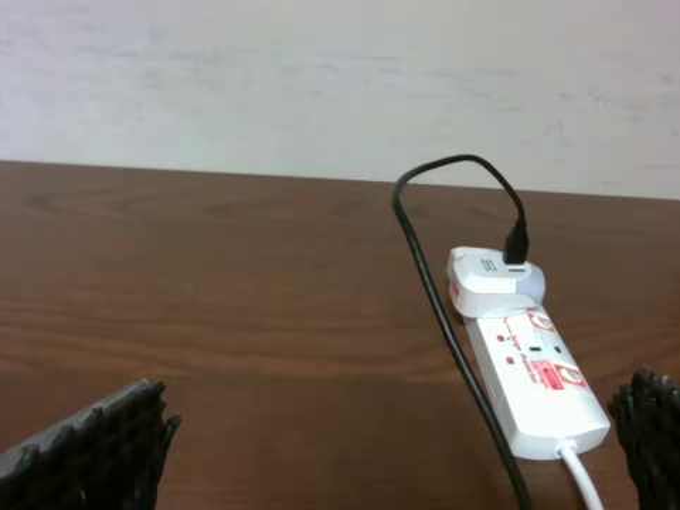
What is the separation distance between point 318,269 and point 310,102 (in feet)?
0.778

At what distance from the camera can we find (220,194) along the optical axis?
560mm

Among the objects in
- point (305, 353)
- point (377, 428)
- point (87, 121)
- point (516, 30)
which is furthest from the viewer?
point (87, 121)

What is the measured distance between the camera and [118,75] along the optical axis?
545 millimetres

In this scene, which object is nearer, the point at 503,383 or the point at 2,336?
the point at 503,383

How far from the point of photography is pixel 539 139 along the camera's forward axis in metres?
0.587

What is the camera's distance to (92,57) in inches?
21.03

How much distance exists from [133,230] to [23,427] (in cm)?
23.5

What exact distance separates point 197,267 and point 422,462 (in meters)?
0.266

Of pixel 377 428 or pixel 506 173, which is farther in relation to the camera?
pixel 506 173

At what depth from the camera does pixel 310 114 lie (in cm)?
56.7

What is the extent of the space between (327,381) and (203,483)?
0.319ft

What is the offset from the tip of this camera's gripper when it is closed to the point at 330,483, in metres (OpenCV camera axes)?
(-0.013, 0.091, 0.158)

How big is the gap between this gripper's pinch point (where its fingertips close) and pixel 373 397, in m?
0.219

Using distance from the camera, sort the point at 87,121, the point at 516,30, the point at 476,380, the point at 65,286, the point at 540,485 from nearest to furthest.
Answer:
the point at 540,485 → the point at 476,380 → the point at 65,286 → the point at 516,30 → the point at 87,121

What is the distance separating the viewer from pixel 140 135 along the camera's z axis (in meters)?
0.583

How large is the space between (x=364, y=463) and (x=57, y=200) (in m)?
0.457

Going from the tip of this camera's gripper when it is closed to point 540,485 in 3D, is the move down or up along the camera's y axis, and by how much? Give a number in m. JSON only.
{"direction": "down", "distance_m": 0.096}

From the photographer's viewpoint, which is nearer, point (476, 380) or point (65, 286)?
point (476, 380)

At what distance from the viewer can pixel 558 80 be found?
0.546 meters

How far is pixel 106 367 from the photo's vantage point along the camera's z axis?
0.323m

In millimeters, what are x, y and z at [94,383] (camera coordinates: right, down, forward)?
(-159, 83, 312)

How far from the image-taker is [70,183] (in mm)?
565

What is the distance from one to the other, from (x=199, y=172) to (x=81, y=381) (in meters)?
0.354

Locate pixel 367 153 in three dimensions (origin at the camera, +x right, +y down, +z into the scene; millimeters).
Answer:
(37, -131, 595)

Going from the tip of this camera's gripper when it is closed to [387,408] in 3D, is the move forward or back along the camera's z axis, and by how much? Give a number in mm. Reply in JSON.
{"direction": "forward", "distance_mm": 202}

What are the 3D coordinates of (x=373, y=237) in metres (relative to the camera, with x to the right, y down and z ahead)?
(0.036, -0.019, 0.486)
